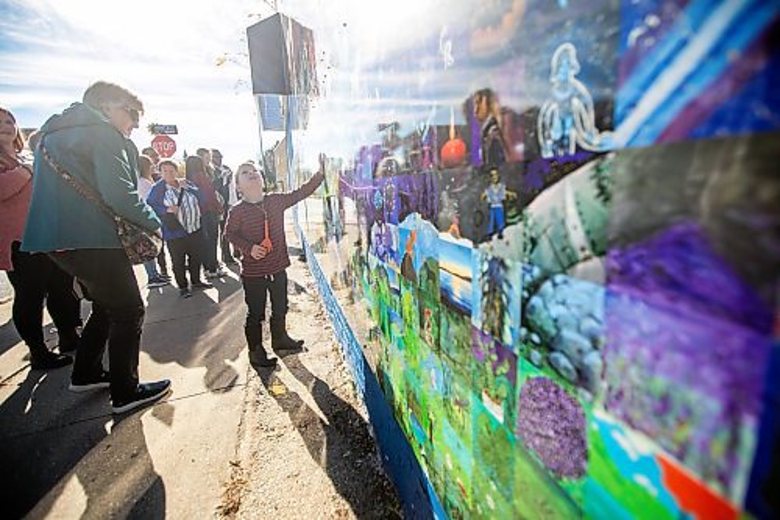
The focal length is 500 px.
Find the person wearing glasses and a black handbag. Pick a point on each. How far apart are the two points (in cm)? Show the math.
Person wearing glasses: pixel (97, 235), depth ≈ 231.8 cm
Black handbag: pixel (125, 228), depth ≈ 239.7 cm
Gap across the image ≈ 9.5 cm
Depth gap = 239.7 − 231.8 = 7.9 cm
Total distance = √(gap across the image² + depth gap²) = √(9.5² + 7.9²) = 12.4 cm
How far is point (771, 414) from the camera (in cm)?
71.8
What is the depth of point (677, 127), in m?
0.766
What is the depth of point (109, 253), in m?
2.374
